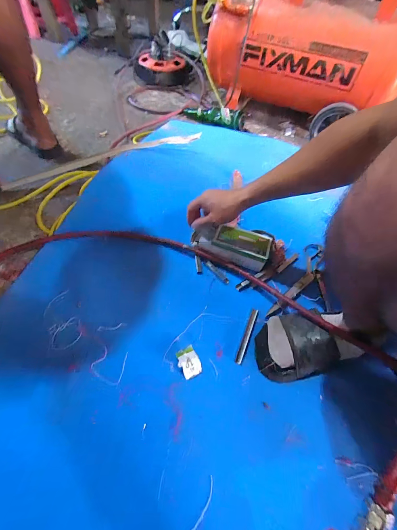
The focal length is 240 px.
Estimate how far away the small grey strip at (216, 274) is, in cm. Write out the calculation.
Opposite edges: (206, 261), (229, 282)
Physical size ≈ 6.6 cm
Size in the image = √((229 − 206)² + (282 − 261)²) = 31 px
Distance = focal length × physical size ÷ size in the image = 240 × 6.6 ÷ 31 = 51.1 cm
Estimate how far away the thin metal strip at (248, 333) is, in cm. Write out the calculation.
Opposite edges: (255, 309), (237, 364)
Physical size ≈ 10.5 cm
Size in the image = √((255 − 237)² + (364 − 309)²) = 58 px
Distance = focal length × physical size ÷ size in the image = 240 × 10.5 ÷ 58 = 43.4 cm
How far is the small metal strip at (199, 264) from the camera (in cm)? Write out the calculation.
Opposite edges: (197, 255), (200, 274)
Physical size ≈ 4.2 cm
Size in the image = √((200 − 197)² + (274 − 255)²) = 19 px
Distance = focal length × physical size ÷ size in the image = 240 × 4.2 ÷ 19 = 53.1 cm
